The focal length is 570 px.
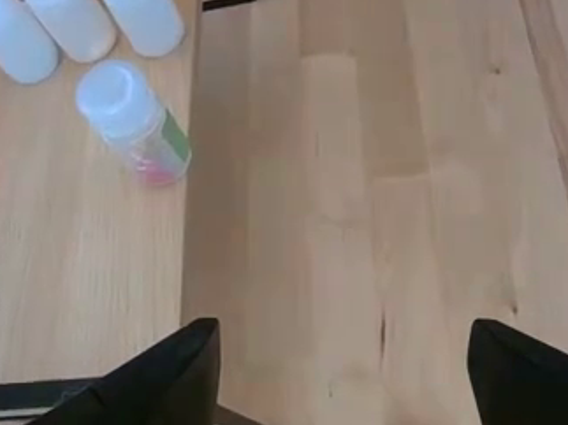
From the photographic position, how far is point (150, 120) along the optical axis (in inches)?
10.05

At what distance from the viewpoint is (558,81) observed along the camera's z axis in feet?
1.463

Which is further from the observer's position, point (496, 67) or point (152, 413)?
point (496, 67)

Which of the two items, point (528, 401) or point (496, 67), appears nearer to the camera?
point (528, 401)

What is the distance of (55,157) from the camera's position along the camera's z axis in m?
0.315

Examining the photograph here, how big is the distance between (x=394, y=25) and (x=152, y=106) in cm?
31.4

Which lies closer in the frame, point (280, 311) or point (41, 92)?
point (41, 92)

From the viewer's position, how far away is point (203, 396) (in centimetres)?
9.1

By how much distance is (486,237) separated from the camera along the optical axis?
1.305 feet

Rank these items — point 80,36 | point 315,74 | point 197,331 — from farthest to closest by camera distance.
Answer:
point 315,74
point 80,36
point 197,331

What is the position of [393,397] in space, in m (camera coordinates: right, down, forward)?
(0.071, 0.120, 0.360)

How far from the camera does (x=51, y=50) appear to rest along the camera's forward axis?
340 mm

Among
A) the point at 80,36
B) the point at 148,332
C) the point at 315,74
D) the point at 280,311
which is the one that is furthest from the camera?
the point at 315,74

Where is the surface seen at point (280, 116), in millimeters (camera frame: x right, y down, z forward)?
(-3, -79, 484)

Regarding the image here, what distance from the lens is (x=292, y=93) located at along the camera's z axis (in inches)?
19.37

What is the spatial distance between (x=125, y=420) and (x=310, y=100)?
437 mm

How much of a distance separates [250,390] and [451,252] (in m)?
0.169

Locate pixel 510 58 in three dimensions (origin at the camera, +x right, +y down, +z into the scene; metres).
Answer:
(0.183, -0.123, 0.465)

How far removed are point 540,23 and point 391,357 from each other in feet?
1.004

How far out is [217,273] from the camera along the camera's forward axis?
42.8 cm

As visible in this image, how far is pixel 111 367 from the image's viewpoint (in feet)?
0.815

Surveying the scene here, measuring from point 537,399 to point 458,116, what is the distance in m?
0.395

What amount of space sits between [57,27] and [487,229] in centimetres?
30.1
